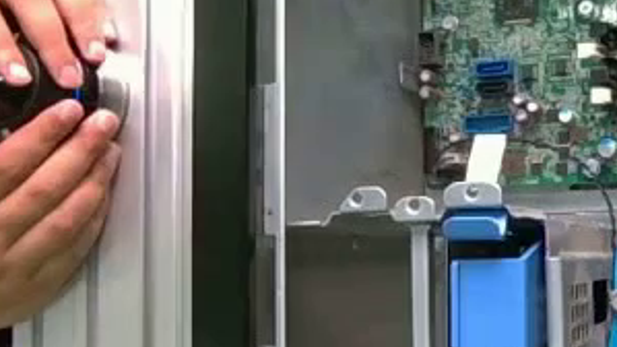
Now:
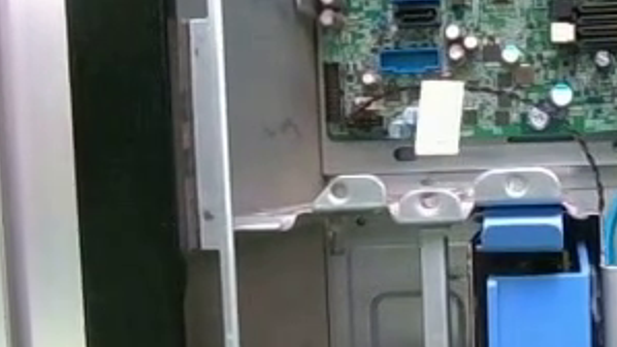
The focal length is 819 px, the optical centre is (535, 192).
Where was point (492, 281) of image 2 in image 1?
[455, 263]
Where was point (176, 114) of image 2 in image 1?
[252, 144]
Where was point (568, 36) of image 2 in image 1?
[606, 98]
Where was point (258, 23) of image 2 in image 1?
[359, 95]
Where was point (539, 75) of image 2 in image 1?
[592, 133]
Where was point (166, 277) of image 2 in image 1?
[239, 250]
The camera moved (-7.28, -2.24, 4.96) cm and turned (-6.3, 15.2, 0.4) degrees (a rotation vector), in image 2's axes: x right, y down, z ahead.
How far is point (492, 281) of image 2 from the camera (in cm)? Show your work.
Same point in image 1: (455, 263)
Lens distortion: small
With the camera's turn undone = (455, 263) rotated by (6.3, -15.2, -0.4) degrees = (225, 175)
Parallax in x = 225 - 492 = -267 px
Pixels from centre = 225 - 535 = -310 px
Depth = (focal length * move right - pixels from centre * move ahead) / parallax = (819 * (-7.28) - (-310) * 4.96) / (-267) = (-5962.32 - (-1537.6)) / (-267) = -4424.72 / (-267) = 16.6 cm
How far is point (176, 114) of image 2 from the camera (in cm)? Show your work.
Same point in image 1: (252, 144)
Lens distortion: small
With the camera's turn undone = (252, 144) rotated by (6.3, -15.2, -0.4) degrees = (-30, 42)
Parallax in x = -30 - 176 = -206 px
Pixels from centre = -30 - 535 = -565 px
Depth = (focal length * move right - pixels from centre * move ahead) / parallax = (819 * (-7.28) - (-565) * 4.96) / (-206) = (-5962.32 - (-2802.4)) / (-206) = -3159.92 / (-206) = 15.3 cm
